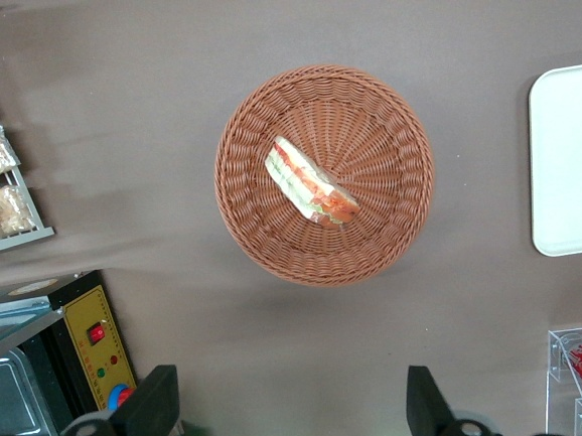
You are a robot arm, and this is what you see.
Question: Any idea how wide the basket near (347, 120) is?
(A) 11 inches (B) 17 inches
Answer: (A)

Question: How far is the basket near (347, 120) from me, looking through this camera?
(A) 21 inches (B) 12 inches
Answer: (A)

